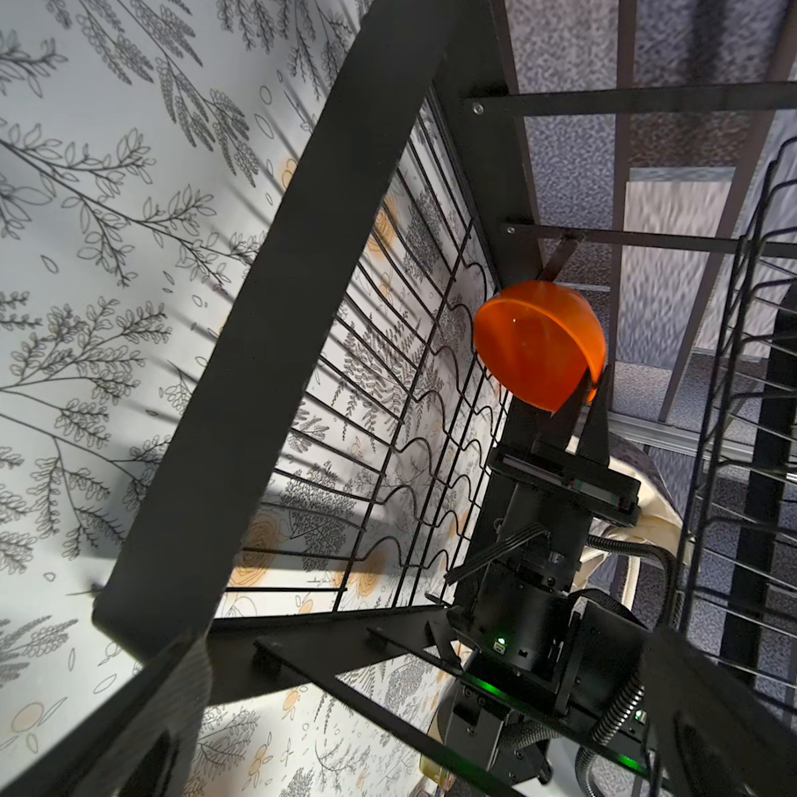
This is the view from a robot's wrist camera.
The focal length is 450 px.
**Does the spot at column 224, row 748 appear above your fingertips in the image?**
no

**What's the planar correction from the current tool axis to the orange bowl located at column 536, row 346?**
93 millimeters right; 42 millimeters down

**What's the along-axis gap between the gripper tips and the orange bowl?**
roughly 277 millimeters

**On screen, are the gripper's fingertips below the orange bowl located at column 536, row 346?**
yes

